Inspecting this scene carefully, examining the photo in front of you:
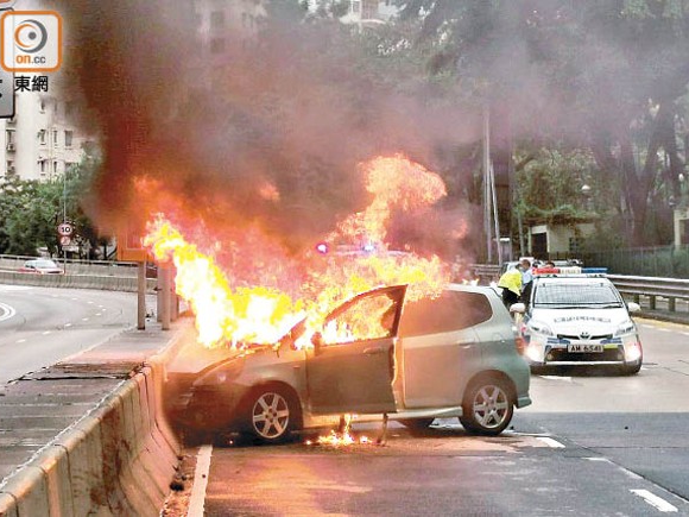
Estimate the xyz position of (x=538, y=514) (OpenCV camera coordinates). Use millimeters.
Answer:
(1278, 1680, 7804)

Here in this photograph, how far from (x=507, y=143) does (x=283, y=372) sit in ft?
72.6

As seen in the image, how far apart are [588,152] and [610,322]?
3752cm

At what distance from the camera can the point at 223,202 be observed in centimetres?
1487

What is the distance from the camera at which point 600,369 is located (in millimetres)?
18471

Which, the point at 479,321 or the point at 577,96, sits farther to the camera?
the point at 577,96

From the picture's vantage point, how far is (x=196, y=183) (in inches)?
571

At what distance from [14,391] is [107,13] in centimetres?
426

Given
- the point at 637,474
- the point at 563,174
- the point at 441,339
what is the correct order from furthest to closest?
the point at 563,174
the point at 441,339
the point at 637,474

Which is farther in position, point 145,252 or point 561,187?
point 561,187

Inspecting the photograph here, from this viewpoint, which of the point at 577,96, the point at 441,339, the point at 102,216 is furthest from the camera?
the point at 577,96

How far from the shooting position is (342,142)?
1514 cm

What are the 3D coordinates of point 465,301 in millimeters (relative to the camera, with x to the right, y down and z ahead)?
(1187, 421, 11683)

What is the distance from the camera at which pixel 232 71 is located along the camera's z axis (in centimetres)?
1350

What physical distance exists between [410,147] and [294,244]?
9.60ft

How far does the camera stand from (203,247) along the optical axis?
50.1 ft

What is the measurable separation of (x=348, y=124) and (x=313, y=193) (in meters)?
1.02

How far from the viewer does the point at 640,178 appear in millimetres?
46990

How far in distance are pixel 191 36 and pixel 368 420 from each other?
430cm

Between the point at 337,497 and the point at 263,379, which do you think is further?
the point at 263,379

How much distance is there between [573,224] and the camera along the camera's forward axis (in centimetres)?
7126

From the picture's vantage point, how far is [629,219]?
163 ft

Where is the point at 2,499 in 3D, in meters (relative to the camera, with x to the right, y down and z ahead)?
(-1.15, 0.81, 4.01)
